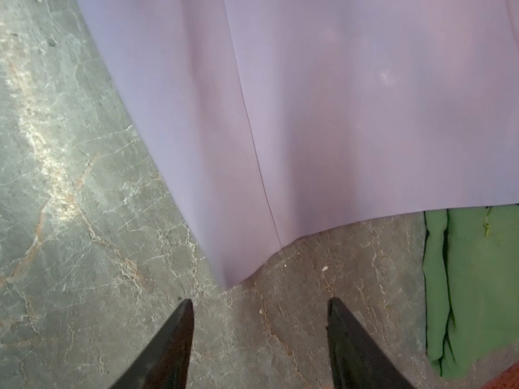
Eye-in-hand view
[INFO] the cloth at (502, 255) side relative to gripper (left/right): Right
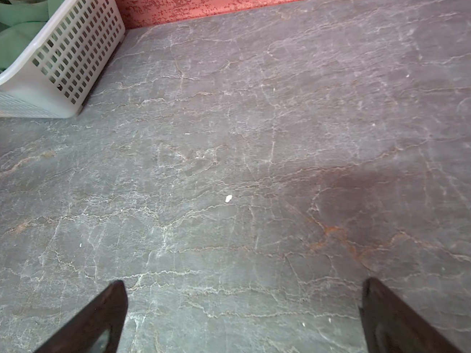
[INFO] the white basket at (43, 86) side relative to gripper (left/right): Left
